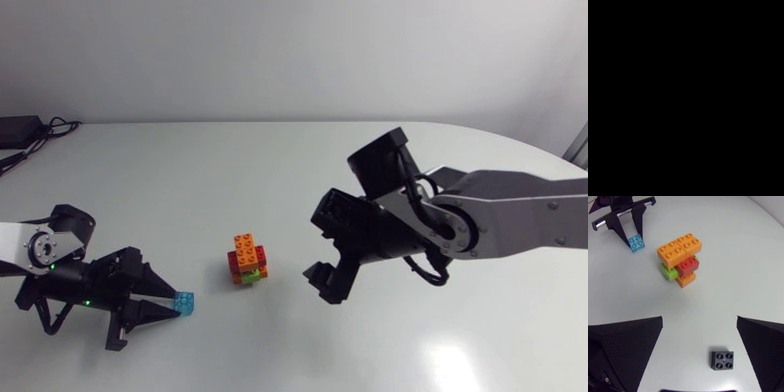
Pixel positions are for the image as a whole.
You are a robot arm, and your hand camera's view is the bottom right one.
1. Give me the range from the camera to the lone black brick at [722, 360]. Round it. Tell me briefly.
Around 0.17 m.
2. Are the camera and point [648, 202] less than 0.1 m apart? Reply YES or NO.
NO
3. Which object lies further away from the lens, point [631, 240] or point [685, 352]? Tell me briefly.
Probably point [631, 240].
4. From where this photo was taken, how far away is point [765, 223]? Round it. Tell me briefly.
About 0.38 m from the camera.
5. Tell me the distance from the camera to point [772, 307]. Round it. Answer in a sentence.
Its depth is about 0.23 m.
6. Along the viewing direction, how far away is point [750, 229]? Round it. Tell me briefly.
Close to 0.34 m.
